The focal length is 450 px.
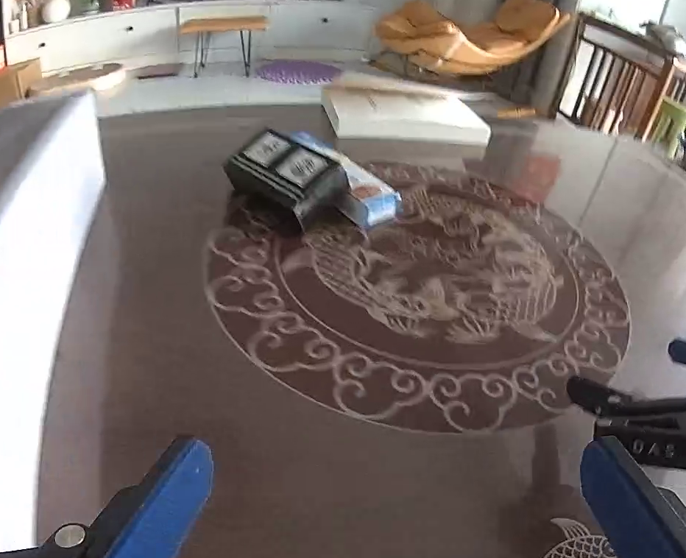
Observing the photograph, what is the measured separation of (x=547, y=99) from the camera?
92.03 inches

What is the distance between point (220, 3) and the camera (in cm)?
229.9

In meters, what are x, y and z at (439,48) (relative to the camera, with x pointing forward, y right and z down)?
(1.822, 0.406, -1.039)

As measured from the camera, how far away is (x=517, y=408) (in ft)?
0.92

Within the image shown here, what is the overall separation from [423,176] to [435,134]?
0.12m

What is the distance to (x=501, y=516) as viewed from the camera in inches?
8.69

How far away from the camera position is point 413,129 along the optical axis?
58.3cm

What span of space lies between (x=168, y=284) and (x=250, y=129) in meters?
0.31

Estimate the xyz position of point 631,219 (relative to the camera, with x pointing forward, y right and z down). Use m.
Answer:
(0.521, 0.384, -0.088)

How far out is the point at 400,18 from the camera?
7.266 ft

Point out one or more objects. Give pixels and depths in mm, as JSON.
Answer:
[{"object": "black box", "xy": [286, 177], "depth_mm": 394}, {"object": "white box", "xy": [14, 273], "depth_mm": 232}, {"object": "dark round table", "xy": [330, 501], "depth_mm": 224}, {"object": "blue-and-white box", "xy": [363, 188], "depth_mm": 428}]

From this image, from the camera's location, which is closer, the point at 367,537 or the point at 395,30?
the point at 367,537

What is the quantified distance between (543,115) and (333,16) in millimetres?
1416

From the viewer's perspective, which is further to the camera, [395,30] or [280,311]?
[395,30]

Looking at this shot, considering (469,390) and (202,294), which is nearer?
(469,390)

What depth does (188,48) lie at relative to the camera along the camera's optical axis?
7.960ft

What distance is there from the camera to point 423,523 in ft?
0.71

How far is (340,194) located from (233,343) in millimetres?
185
